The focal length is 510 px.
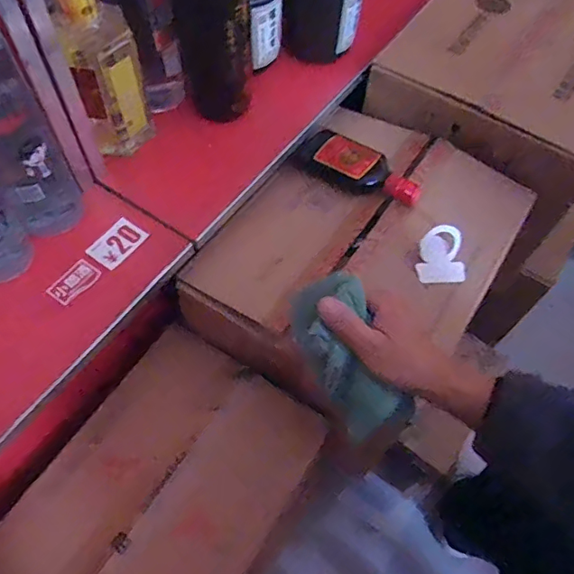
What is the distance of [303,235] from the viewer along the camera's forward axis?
655 mm

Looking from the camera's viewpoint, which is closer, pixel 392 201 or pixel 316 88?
pixel 392 201

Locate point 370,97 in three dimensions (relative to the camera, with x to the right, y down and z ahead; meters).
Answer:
(0.119, -0.270, 0.732)

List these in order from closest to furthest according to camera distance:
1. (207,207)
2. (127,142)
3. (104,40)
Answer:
(104,40), (127,142), (207,207)

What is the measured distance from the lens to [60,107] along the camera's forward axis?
0.496 metres

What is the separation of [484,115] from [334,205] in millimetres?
230

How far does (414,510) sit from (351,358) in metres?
0.737

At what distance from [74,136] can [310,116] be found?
36.4cm

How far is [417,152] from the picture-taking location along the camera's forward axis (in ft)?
2.337

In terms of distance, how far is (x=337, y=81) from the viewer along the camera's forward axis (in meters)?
0.732

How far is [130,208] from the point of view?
571 mm

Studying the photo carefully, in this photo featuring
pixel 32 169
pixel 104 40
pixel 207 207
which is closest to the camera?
pixel 32 169

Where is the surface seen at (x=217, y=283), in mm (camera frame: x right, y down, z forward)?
(-87, -4, 638)

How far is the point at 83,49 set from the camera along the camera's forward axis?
50.4 centimetres

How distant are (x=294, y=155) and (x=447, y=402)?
41.5cm

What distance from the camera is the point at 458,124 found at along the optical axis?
2.259 feet

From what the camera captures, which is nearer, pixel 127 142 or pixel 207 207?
pixel 127 142

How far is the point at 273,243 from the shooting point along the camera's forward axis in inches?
26.26

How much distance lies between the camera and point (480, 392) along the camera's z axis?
39.7 cm

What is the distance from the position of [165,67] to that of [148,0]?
0.071 metres

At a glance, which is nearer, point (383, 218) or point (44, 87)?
point (44, 87)

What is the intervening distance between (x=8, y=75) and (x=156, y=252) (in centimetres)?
21.2

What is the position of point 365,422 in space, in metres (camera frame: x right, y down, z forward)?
(0.065, 0.112, 0.422)
